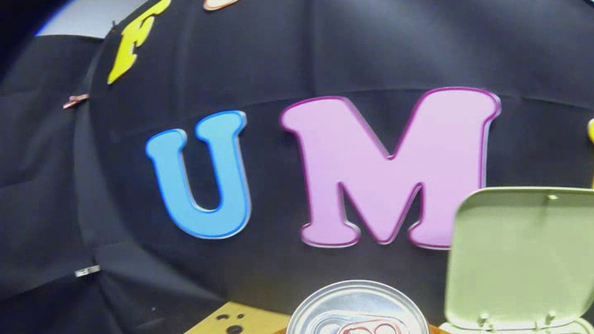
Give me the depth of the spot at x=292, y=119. 45.5cm or so.
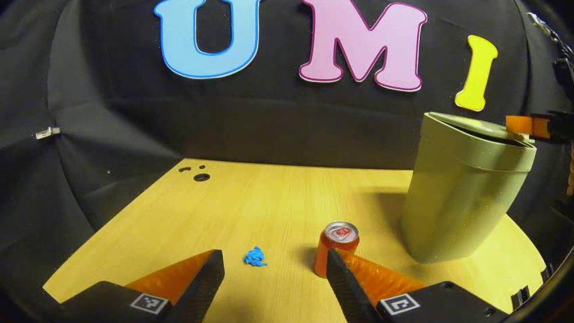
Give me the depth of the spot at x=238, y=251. 38.9cm or so.
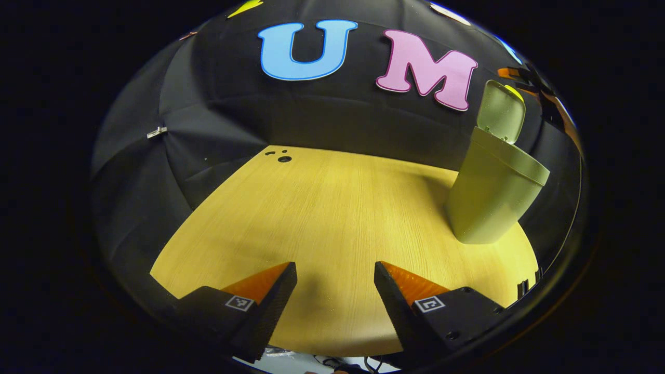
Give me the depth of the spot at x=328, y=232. 35.4cm or so.
